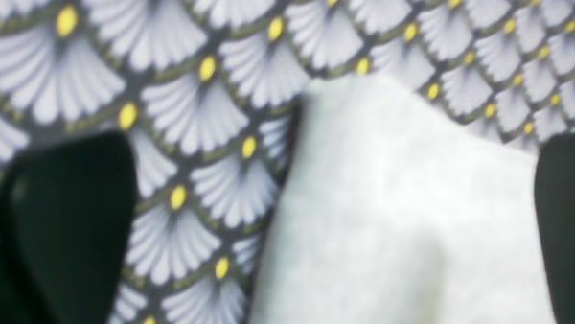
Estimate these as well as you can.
**Question:** Need depth of the spot at pixel (49, 27) from the camera. [cm] Use a full sentence.
**Answer:** The depth of the spot at pixel (49, 27) is 14.0cm.

**Question:** Along the viewing direction, how far away is the spot at pixel (368, 22) (cm)? Use a full sentence.
**Answer:** The camera depth at the spot at pixel (368, 22) is 19.1cm.

**Question:** the depth at the spot at pixel (142, 73) (cm)? Use a full sentence.
**Answer:** The photo places the spot at pixel (142, 73) at a depth of 15.3cm.

**Question:** Is the spot at pixel (475, 112) in front of the spot at pixel (159, 20), as seen from the camera? Return a boolean.
**Answer:** False

**Question:** Which of the spot at pixel (283, 147) and the spot at pixel (297, 214) is the camera farther from? Use a full sentence.
**Answer:** Of the pair the spot at pixel (283, 147) and the spot at pixel (297, 214), the one farther out is the spot at pixel (283, 147).

**Question:** How far off is the spot at pixel (368, 22) from the spot at pixel (142, 73) (cm)? Use a full sentence.
**Answer:** The spot at pixel (368, 22) lies at a distance from the spot at pixel (142, 73) of about 8.4cm.

